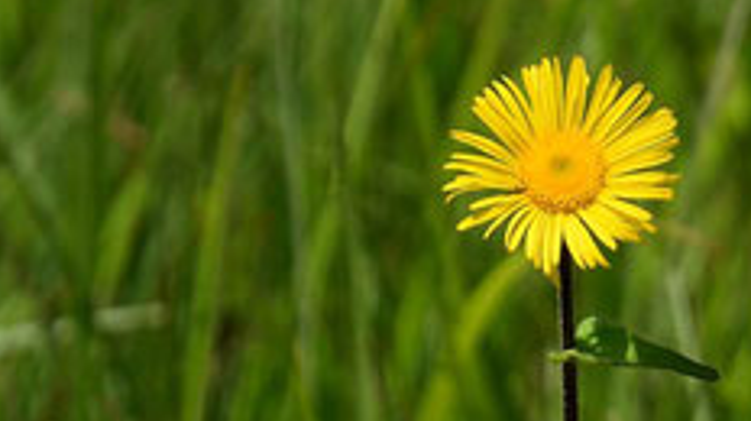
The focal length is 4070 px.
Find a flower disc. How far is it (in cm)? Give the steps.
Location: (564, 163)
Edges: (445, 179), (674, 144)
Size in the image = √((674 − 445)² + (179 − 144)²) = 232 px
Physical size ≈ 4.1 cm
Depth = focal length × physical size ÷ size in the image = 4070 × 4.1 ÷ 232 = 71.9 cm
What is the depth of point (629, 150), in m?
0.714
